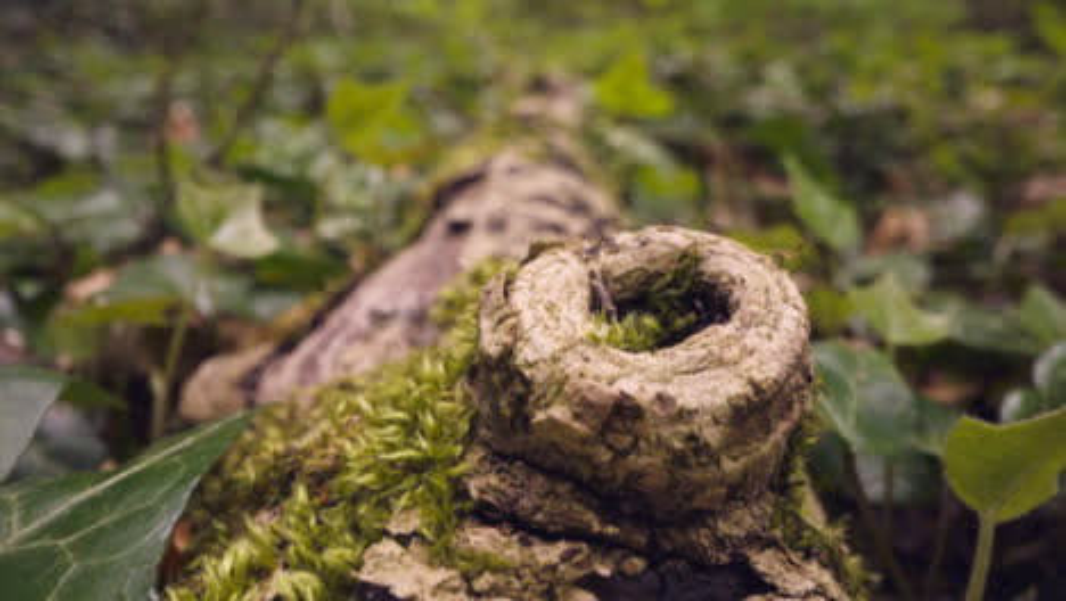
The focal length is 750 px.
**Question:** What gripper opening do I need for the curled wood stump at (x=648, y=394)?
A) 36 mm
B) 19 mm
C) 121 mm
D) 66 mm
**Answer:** D

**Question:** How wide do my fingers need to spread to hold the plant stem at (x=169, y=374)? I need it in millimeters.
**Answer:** 3 mm

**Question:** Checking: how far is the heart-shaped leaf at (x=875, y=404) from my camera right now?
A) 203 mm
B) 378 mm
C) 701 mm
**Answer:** A

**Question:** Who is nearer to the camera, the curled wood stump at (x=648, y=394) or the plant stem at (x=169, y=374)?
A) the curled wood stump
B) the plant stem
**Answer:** A

